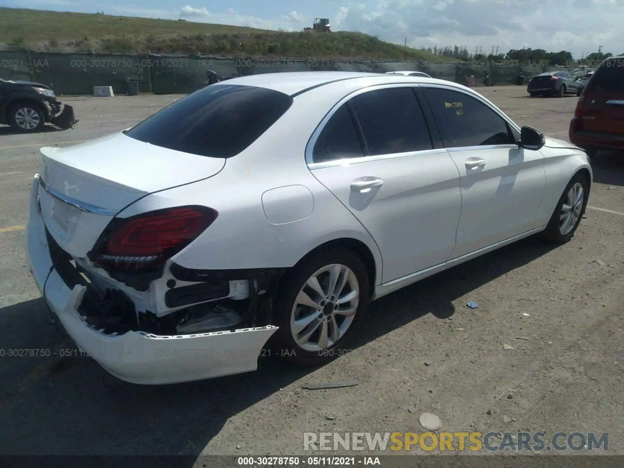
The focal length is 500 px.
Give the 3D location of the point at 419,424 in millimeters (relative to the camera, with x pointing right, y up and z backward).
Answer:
(595, -1060, -2791)

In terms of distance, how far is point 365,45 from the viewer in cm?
6819

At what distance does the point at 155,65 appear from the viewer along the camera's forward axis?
2762 cm

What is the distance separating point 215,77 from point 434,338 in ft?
18.7

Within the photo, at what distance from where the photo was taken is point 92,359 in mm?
3215

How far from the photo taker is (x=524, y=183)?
443cm

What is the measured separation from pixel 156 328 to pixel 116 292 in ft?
1.13

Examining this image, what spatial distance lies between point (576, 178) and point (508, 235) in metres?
1.31

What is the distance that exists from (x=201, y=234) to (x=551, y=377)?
238 cm

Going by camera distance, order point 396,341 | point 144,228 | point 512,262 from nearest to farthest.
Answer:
point 144,228 → point 396,341 → point 512,262

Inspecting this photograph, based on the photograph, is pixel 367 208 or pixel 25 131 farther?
pixel 25 131

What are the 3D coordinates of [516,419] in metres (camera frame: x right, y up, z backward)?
(1.16, -1.05, -2.84)

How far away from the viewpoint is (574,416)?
286 centimetres

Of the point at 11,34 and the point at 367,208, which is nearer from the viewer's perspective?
the point at 367,208

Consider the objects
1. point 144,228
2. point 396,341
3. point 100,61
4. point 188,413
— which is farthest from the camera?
point 100,61

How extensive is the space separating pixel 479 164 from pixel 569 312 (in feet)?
4.57

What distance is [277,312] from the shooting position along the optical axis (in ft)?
9.37

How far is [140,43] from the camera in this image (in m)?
54.0

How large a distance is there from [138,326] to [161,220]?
0.61m

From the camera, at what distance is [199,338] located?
97.9 inches

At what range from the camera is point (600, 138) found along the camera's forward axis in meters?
8.70

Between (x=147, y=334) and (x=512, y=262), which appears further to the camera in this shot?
(x=512, y=262)

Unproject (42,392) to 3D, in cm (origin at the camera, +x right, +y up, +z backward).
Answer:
(-158, -93, -293)
